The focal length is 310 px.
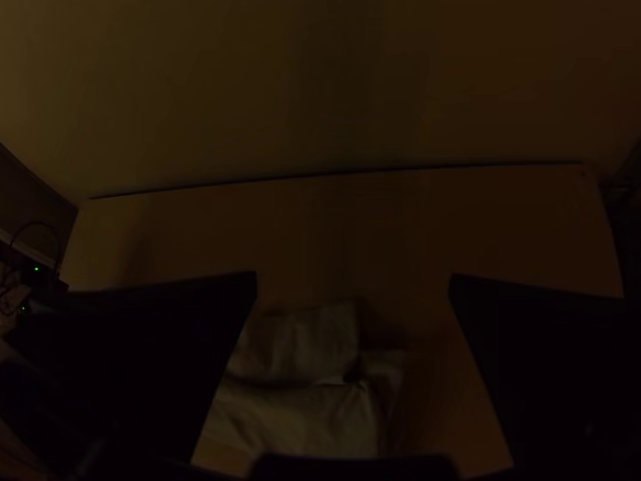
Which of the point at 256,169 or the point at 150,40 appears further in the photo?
the point at 256,169

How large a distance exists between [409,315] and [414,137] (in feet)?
0.766

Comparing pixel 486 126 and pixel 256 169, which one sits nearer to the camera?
pixel 486 126

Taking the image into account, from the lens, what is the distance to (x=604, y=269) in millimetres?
275

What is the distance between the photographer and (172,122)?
0.411 m

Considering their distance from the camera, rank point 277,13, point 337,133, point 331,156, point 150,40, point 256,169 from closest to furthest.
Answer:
point 277,13 < point 150,40 < point 337,133 < point 331,156 < point 256,169

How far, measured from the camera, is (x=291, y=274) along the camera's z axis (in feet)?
1.375

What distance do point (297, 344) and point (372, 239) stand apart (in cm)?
16.9

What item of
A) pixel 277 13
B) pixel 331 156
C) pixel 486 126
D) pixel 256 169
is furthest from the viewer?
pixel 256 169

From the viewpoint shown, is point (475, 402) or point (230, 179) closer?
point (475, 402)

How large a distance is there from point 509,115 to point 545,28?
0.442 ft

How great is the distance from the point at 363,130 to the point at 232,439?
0.466 meters

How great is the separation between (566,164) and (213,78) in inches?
20.56

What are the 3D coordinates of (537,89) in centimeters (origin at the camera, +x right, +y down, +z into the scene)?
(25.3, -17.3, 26.0)

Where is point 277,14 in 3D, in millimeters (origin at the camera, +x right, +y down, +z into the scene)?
(-50, -220, 241)

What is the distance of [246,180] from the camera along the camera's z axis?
1.712 feet

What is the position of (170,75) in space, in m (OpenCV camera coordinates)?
(-0.205, -0.207, 0.324)

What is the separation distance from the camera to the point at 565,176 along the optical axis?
0.339 metres

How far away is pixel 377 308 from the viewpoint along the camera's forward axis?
367mm

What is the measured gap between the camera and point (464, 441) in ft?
0.891

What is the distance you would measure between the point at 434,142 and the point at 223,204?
0.355 meters

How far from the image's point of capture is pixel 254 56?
294mm

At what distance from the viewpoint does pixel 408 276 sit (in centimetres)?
37.0
